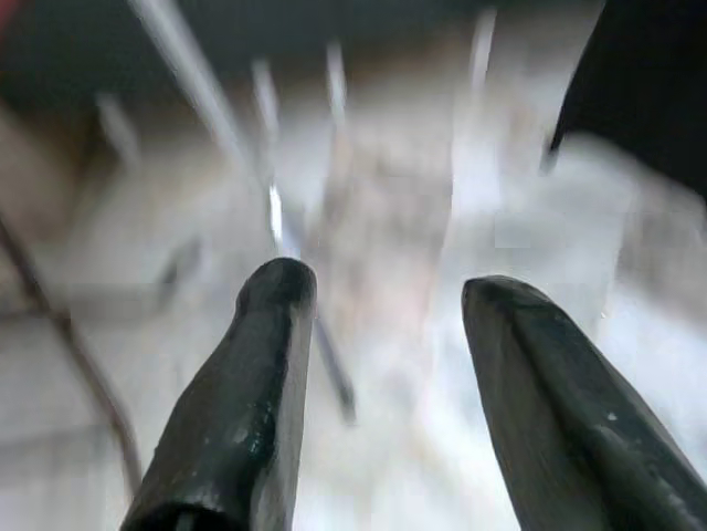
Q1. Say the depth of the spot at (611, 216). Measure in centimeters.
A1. 97.9cm

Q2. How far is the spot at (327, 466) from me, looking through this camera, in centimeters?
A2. 76.4cm

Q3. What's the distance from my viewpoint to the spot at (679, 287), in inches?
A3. 34.7in

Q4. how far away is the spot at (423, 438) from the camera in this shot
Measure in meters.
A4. 0.775m

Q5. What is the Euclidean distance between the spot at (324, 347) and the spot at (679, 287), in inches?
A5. 27.9in

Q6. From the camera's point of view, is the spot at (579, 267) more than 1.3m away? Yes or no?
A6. no

